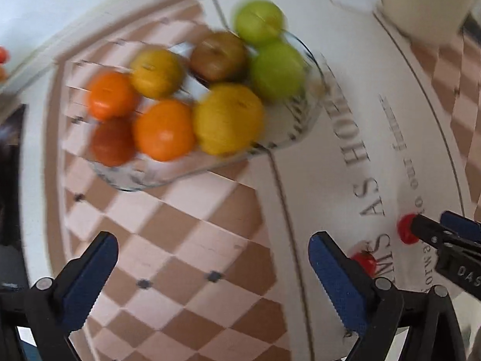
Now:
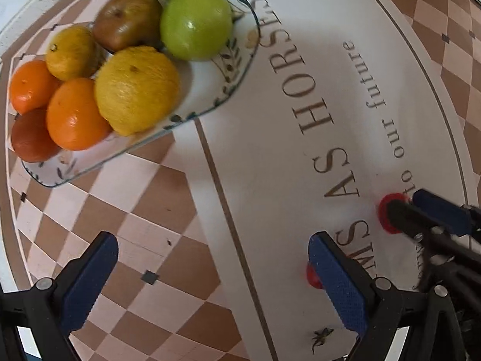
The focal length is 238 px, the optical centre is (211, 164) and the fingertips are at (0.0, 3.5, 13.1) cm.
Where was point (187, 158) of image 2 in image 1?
[258, 178]
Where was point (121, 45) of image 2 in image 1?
[216, 78]
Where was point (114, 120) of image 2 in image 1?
[215, 142]
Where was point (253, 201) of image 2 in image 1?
[308, 215]
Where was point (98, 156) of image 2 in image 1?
[183, 168]
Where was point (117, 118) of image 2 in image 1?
[218, 141]
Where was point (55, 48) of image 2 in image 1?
[154, 68]
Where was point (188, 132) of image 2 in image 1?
[260, 158]
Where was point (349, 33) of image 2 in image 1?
[383, 87]
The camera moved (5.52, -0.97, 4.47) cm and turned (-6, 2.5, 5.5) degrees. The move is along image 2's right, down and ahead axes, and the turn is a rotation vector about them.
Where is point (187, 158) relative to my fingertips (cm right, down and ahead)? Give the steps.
Same point in image 1: (258, 178)
Lens distortion: small
Corrected for the turn = (258, 178) rotated by (6, -2.5, -5.5) degrees = (247, 149)
Shift in x = 247 - 187 = 60 px
Pixels from centre = 247 - 211 = 36 px
Depth = (focal length * move right - pixels from centre * move ahead) / shift = (238 * 5.52 - 36 * 4.47) / 60 = (1313.76 - 160.92) / 60 = 1152.84 / 60 = 19.2 cm
Right of the camera = (x - centre x) * depth / focal length = (187 - 211) * 19.2 / 238 = -1.9 cm
Down from the camera = (y - centre y) * depth / focal length = (158 - 164) * 19.2 / 238 = -0.5 cm
Offset = (right, down, depth) - fingertips = (-1.9, -0.5, 19.2) - (0.0, 3.5, 13.1) = (-1.9, -4.0, 6.1) cm
Between the fingers? no
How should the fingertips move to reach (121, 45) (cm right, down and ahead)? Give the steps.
Same point in image 1: (216, 78)
Lens distortion: too large to triangulate
Depth ≈ 15.4 cm
Right of the camera ≈ -6.8 cm
Down from the camera ≈ -8.9 cm
Offset = (right, down, depth) - fingertips = (-6.8, -8.9, 15.4) - (0.0, 3.5, 13.1) = (-6.8, -12.4, 2.3) cm
Between the fingers? no
